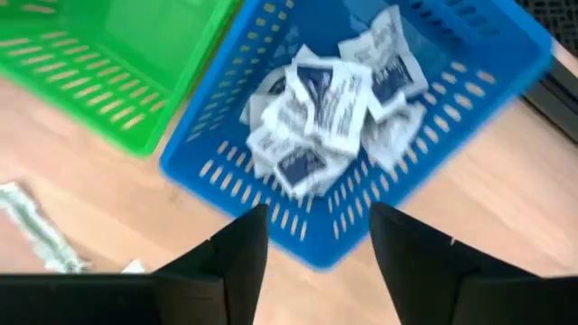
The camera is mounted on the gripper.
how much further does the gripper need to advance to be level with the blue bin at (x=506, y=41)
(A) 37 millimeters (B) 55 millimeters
A
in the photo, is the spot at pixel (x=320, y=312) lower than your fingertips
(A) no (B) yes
B
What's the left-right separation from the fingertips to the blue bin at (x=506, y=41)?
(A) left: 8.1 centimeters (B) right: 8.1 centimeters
B
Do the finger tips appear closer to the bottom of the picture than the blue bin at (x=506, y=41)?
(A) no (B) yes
B
